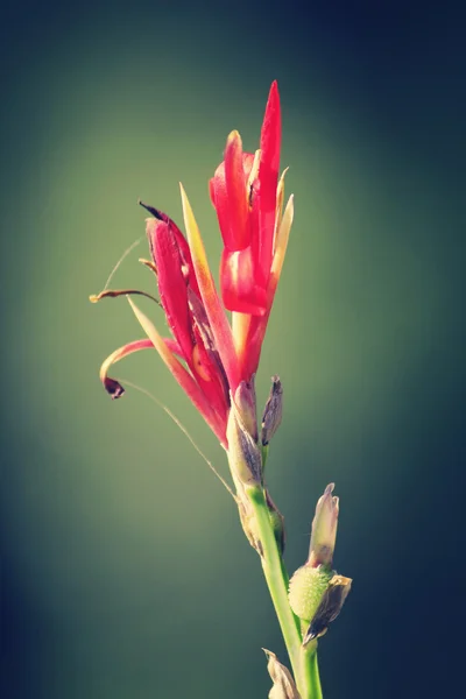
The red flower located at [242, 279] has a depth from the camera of 24.8 cm.
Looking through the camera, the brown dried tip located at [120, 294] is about 26.9 cm away.
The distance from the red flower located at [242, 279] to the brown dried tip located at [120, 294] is 3.6 cm.
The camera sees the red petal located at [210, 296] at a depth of 25.4 cm.
